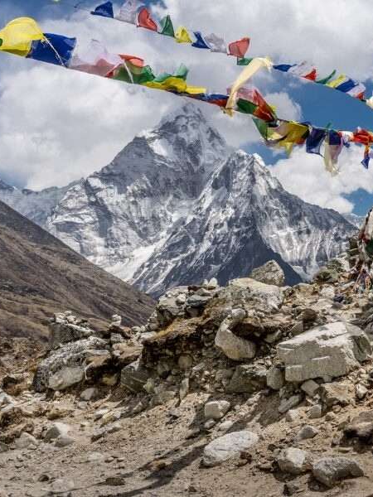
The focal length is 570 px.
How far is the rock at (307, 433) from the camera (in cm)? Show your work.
Endpoints: (296, 435), (318, 431)
Real span ≈ 28.3 cm
Span in pixels = √((318 − 296)² + (435 − 431)²) = 22 px
Depth = focal length × real span / span in pixels = 570 × 28.3 / 22 = 733.2 cm
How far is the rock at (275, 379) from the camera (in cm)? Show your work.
Endpoints: (275, 365), (275, 390)
Real span ≈ 36.2 cm
Span in pixels = 390 − 365 = 25 px
Depth = focal length × real span / span in pixels = 570 × 36.2 / 25 = 825.4 cm
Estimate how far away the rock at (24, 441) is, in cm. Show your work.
Endpoints: (15, 441), (37, 441)
Real span ≈ 36.5 cm
Span in pixels = 37 − 15 = 22 px
Depth = focal length × real span / span in pixels = 570 × 36.5 / 22 = 945.7 cm
